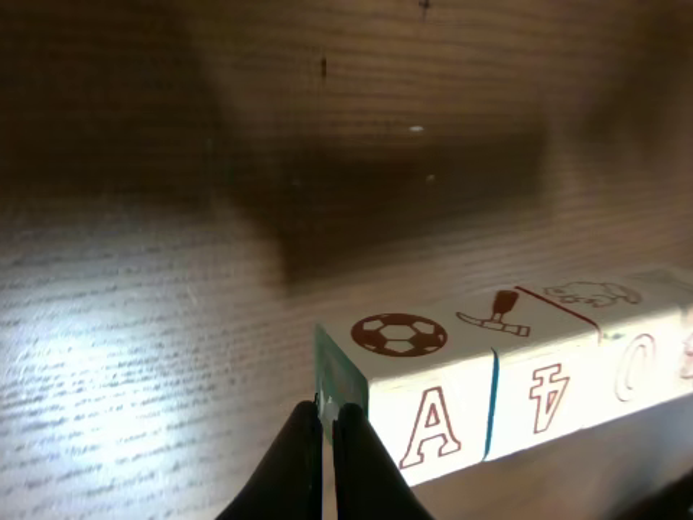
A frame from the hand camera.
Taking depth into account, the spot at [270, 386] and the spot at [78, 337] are 6.0 centimetres apart.
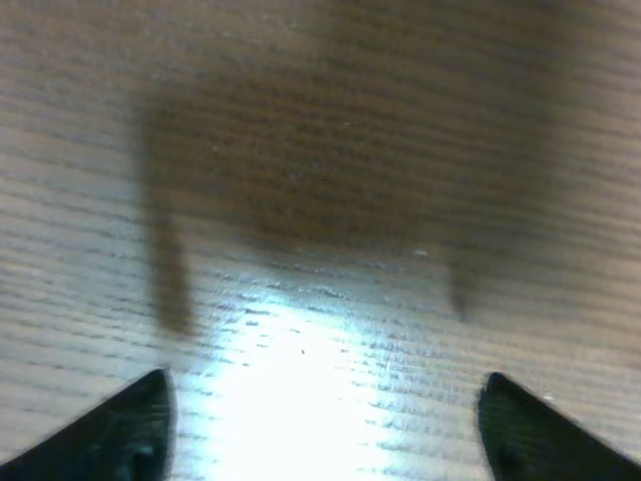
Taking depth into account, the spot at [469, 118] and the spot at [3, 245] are 11.3 centimetres apart.
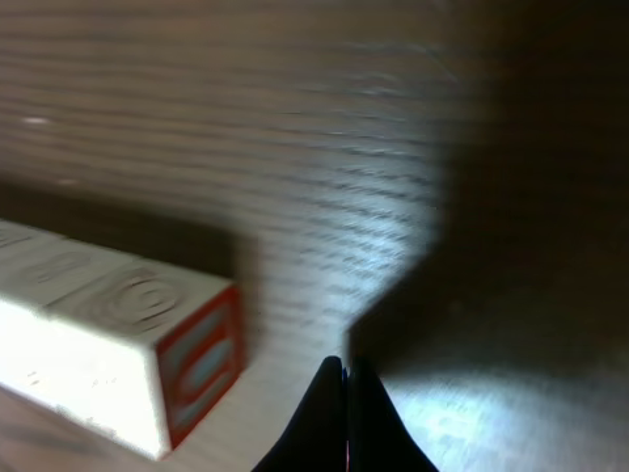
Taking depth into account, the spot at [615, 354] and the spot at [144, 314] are 9.0 centimetres apart.
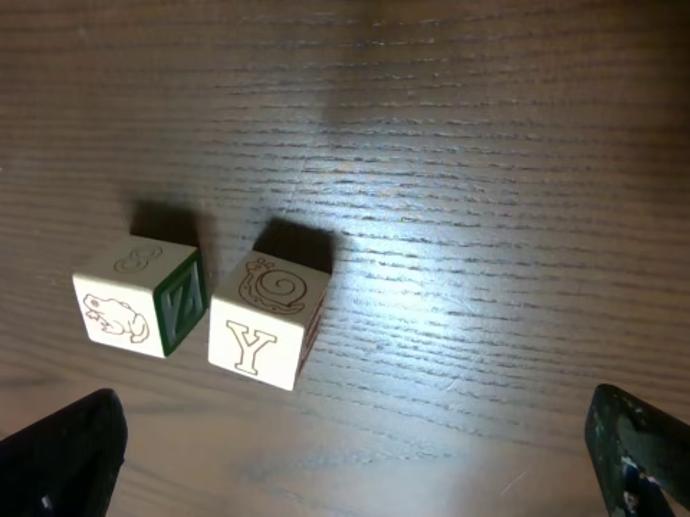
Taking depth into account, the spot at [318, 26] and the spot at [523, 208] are 7.5 centimetres apart.
